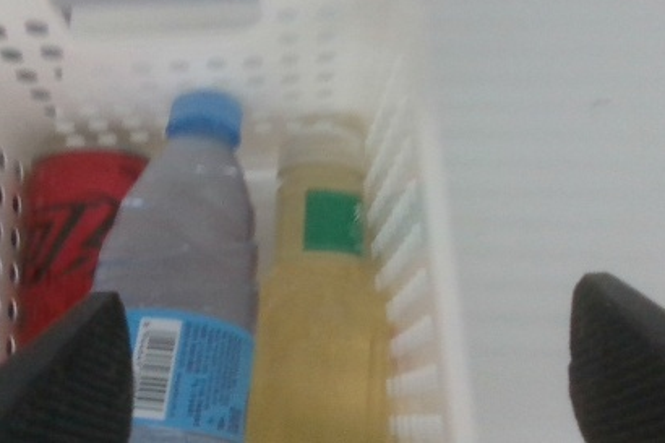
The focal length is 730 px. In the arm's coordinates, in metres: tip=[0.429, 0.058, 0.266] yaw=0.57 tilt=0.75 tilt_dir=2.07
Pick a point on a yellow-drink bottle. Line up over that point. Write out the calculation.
Yellow-drink bottle: at (323, 296)
Going straight down, the gripper lands at: (325, 405)
Gap right in the picture ≈ 0.000 m
Gap up in the picture ≈ 0.040 m
Picture right, in the arm's axes = (cos(yaw), sin(yaw)) = (cos(0.57), sin(0.57)) = (0.842, 0.540)
Picture up, in the arm's axes = (-sin(yaw), cos(yaw)) = (-0.540, 0.842)
Move = gap right × picture right + gap up × picture up = 0.000 × (0.842, 0.540) + 0.040 × (-0.540, 0.842) = (-0.022, 0.034) m
New position = tip + move = (0.429, 0.058) + (-0.022, 0.034) = (0.407, 0.092) m
Length of the move = √((-0.022)² + 0.034²) = 0.040 m
Lined up to begin with (within 0.02 m)? 0.040 ≥ 0.02, so no
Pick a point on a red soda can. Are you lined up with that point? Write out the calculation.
Red soda can: at (75, 231)
Going straight down, the gripper lands at: (325, 405)
Gap right in the picture ≈ -0.109 m
Gap up in the picture ≈ 0.077 m
Picture right, in the arm's axes = (cos(yaw), sin(yaw)) = (cos(0.57), sin(0.57)) = (0.842, 0.540)
Picture up, in the arm's axes = (-sin(yaw), cos(yaw)) = (-0.540, 0.842)
Move = gap right × picture right + gap up × picture up = -0.109 × (0.842, 0.540) + 0.077 × (-0.540, 0.842) = (-0.133, 0.006) m
New position = tip + move = (0.429, 0.058) + (-0.133, 0.006) = (0.296, 0.064) m
Length of the move = √((-0.133)² + 0.006²) = 0.133 m
Lined up (within 0.02 m)? 0.133 ≥ 0.02, so no
